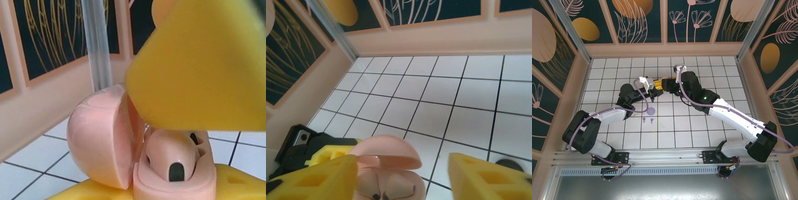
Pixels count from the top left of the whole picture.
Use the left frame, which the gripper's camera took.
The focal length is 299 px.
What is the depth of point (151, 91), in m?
0.067
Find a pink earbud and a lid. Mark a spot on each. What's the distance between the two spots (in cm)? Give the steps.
Pink earbud: at (171, 159), depth ≈ 6.7 cm
Lid: at (106, 134), depth ≈ 6.6 cm
Difference in the image plane ≈ 1.6 cm
Depth difference = 6.7 - 6.6 = 0.1 cm
Straight-line distance = sqrt(difference in the image plane^2 + depth difference^2) = sqrt(1.6^2 + 0.1^2) = 1.6 cm
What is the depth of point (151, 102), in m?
0.068
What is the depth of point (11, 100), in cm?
60.0
